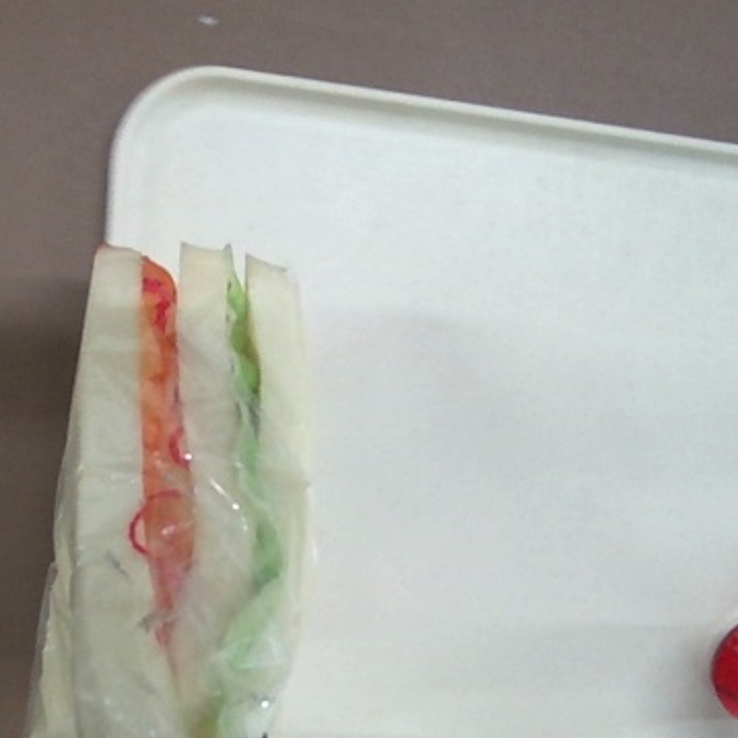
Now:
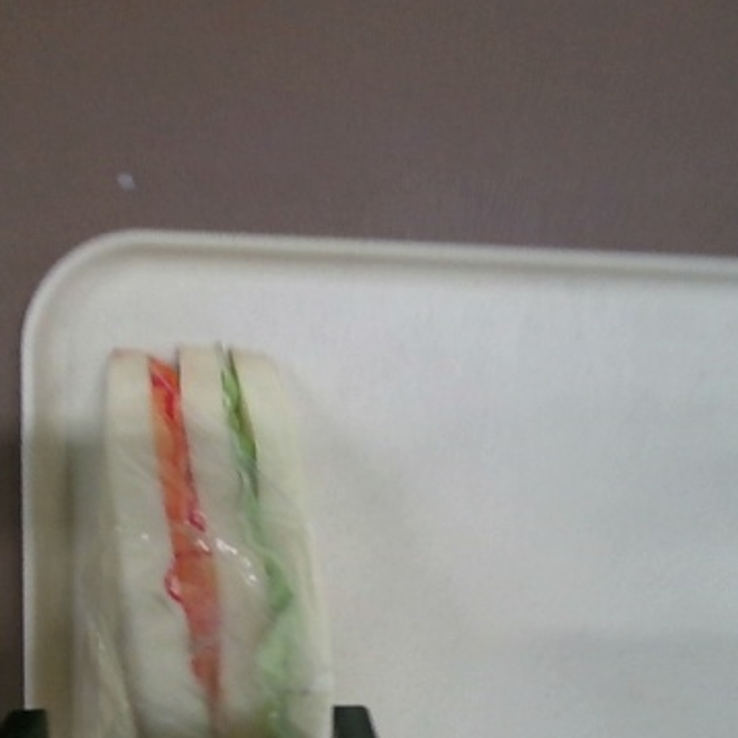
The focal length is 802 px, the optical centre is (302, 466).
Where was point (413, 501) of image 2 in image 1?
[425, 327]
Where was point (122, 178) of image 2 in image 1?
[204, 18]
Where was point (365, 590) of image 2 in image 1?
[378, 398]
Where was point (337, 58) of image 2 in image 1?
out of view
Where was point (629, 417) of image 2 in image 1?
[614, 273]
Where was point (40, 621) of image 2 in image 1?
hidden
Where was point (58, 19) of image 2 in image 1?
out of view
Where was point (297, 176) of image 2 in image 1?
[356, 30]
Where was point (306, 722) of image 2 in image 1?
moved
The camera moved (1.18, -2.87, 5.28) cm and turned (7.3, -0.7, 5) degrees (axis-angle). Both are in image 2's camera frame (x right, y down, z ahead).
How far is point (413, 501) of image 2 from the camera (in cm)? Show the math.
Same point in image 1: (425, 327)
Lens distortion: small
With the camera's turn undone = (425, 327) rotated by (-7.3, 0.7, -5) degrees = (425, 420)
Disparity in y = 420 − 501 = -81 px
Pixels from centre = 420 − 466 = -46 px
Depth = (focal length × move down − pixels from centre × move ahead) / disparity = (802 × (-2.87) − (-46) × 5.28) / (-81) = (-2301.74 − (-242.88)) / (-81) = -2058.86 / (-81) = 25.4 cm
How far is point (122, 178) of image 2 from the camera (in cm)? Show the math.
Same point in image 1: (204, 18)
Lens distortion: small
With the camera's turn undone = (204, 18) rotated by (-7.3, 0.7, -5) degrees = (187, 153)
Disparity in x = 187 − 122 = 65 px
Pixels from centre = 187 − 302 = -115 px
Depth = (focal length × move right − pixels from centre × move ahead) / disparity = (802 × 1.18 − (-115) × 5.28) / 65 = (946.36 − (-607.2)) / 65 = 1553.56 / 65 = 23.9 cm
